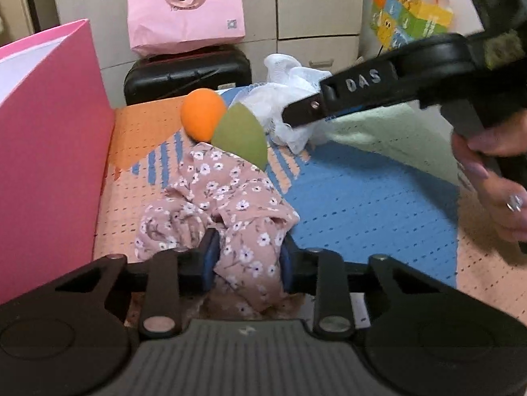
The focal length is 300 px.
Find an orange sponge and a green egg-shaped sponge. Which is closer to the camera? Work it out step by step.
Orange sponge: at (202, 108), depth ≈ 23.4 cm
Green egg-shaped sponge: at (240, 135), depth ≈ 19.8 cm
Compare the depths: 19.8 < 23.4
Closer: green egg-shaped sponge
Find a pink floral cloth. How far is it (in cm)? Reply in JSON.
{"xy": [220, 190], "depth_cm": 15.1}
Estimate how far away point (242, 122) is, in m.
0.200
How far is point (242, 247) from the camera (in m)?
0.120
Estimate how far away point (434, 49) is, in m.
0.102
